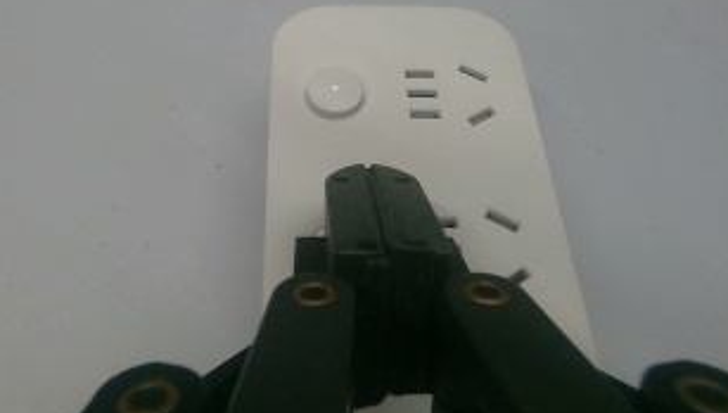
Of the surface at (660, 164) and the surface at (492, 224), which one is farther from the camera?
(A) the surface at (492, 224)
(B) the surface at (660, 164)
B

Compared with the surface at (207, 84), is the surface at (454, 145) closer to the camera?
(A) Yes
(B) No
A

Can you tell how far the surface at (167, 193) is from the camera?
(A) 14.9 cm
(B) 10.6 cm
A

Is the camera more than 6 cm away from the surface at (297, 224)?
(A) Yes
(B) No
A

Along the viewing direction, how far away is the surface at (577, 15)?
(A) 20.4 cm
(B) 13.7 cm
A

